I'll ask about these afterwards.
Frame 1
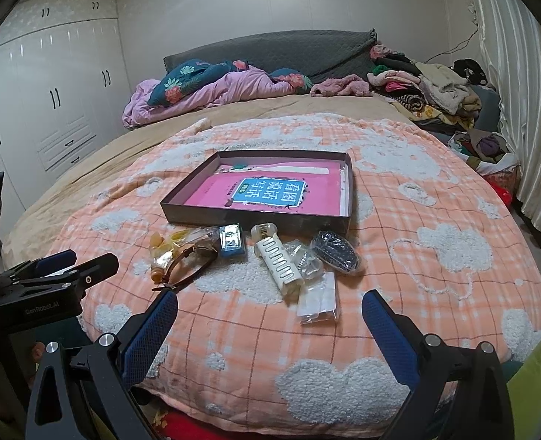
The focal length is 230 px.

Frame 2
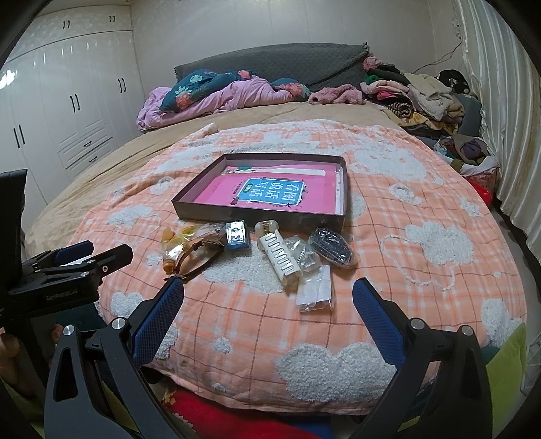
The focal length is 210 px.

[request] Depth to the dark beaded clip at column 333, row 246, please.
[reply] Roughly 26.0 cm.
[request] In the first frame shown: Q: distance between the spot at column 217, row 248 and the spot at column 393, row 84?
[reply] 171.3 cm
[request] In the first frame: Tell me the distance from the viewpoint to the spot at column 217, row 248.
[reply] Depth: 30.0 cm.
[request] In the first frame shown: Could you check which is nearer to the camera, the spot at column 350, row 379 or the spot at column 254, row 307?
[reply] Going with the spot at column 350, row 379.
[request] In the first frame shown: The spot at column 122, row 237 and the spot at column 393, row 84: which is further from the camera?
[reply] The spot at column 393, row 84, by depth.
